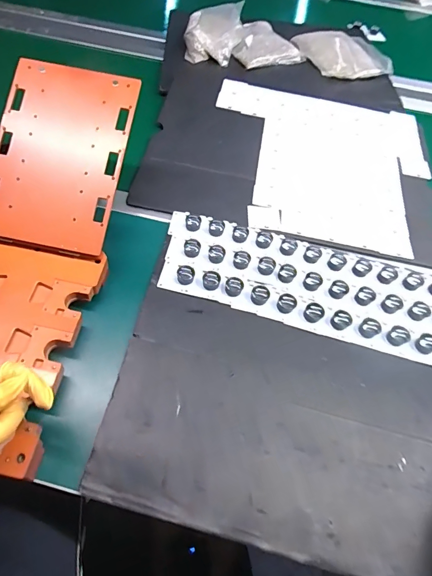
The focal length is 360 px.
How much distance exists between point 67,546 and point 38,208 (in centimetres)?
40.3

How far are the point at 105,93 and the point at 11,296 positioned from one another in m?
0.276

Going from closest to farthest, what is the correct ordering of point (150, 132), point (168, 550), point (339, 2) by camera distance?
point (150, 132), point (168, 550), point (339, 2)

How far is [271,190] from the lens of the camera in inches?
23.12

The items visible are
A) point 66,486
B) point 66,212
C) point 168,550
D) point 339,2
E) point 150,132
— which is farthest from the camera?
point 339,2

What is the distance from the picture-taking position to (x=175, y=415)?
0.381 m

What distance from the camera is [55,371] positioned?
35.5cm

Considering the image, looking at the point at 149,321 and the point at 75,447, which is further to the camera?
the point at 149,321

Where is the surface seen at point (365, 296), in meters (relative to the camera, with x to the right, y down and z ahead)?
(0.187, 0.010, 0.488)

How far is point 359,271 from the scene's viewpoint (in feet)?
1.685

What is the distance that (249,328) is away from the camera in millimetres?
451

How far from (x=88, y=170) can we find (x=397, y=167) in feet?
1.733

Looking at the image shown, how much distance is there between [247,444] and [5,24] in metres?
0.994

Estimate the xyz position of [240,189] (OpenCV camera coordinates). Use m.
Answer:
(0.035, -0.156, 0.573)

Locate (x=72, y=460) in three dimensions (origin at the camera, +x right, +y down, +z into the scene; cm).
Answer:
(-14.2, 16.8, 34.6)

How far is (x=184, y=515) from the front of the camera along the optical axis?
0.339 meters

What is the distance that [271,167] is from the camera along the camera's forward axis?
61.8 centimetres

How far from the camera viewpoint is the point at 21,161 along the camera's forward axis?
41.3cm

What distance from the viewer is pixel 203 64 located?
0.745 metres

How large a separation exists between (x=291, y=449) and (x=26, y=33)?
0.972 meters

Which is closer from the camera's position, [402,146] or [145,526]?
[402,146]

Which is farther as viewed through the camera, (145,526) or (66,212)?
(145,526)

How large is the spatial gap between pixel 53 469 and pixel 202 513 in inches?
5.79
